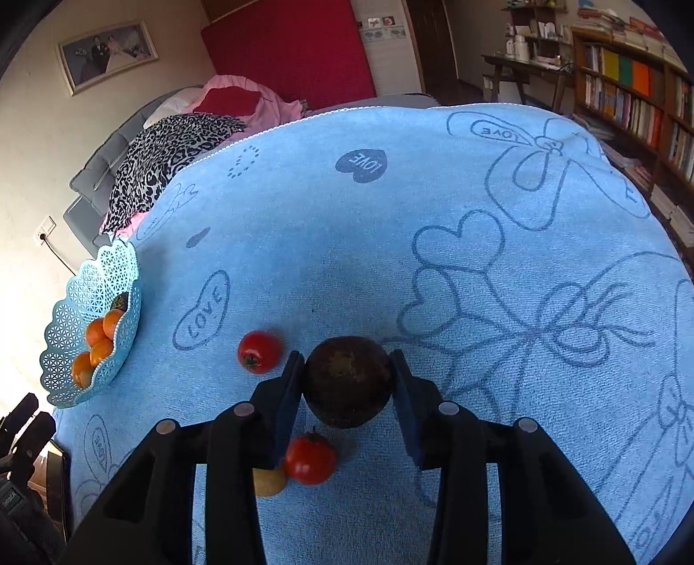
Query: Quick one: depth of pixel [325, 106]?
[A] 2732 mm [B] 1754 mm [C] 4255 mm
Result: [A] 2732 mm
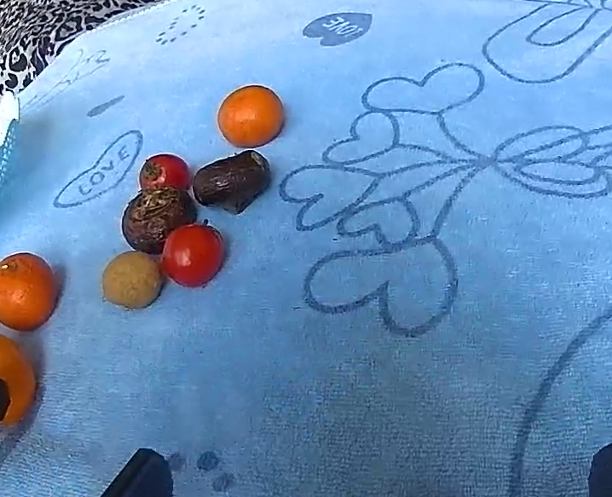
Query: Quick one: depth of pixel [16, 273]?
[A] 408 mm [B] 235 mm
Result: [B] 235 mm
